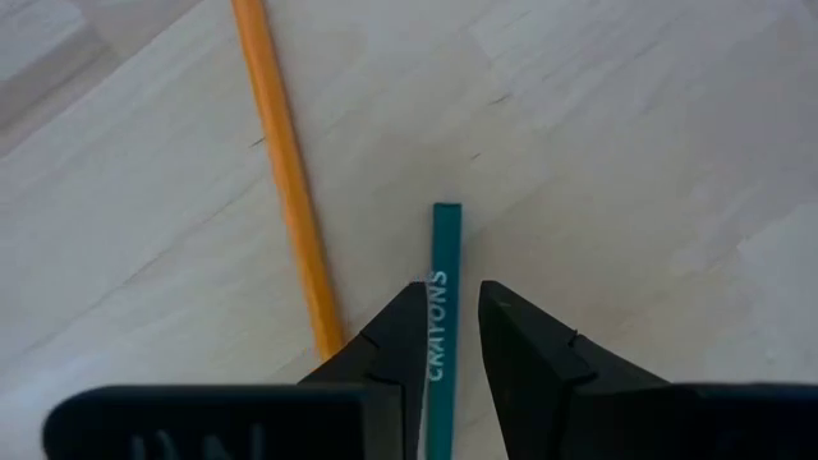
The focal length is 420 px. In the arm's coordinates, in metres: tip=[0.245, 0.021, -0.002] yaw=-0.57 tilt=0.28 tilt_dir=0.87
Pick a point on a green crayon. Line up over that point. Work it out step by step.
Green crayon: at (440, 307)
Where the gripper would land: (447, 301)
Gap right in the picture ~ -0.003 m
Gap up in the picture ~ -0.002 m
Picture right, in the arm's axes = (cos(yaw), sin(yaw)) = (cos(-0.57), sin(-0.57)) = (0.842, -0.540)
Picture up, in the arm's axes = (-sin(yaw), cos(yaw)) = (0.540, 0.842)
Move = gap right * picture right + gap up * picture up = -0.003 * (0.842, -0.540) + (-0.002) * (0.540, 0.842) = (-0.004, 0.000) m
New position = tip + move = (0.245, 0.021) + (-0.004, 0.000) = (0.241, 0.021) m
Distance to move = sqrt((-0.004)**2 + 0.000**2) = 0.004 m
Lined up already (within 0.02 m)? 0.004 < 0.02, so yes
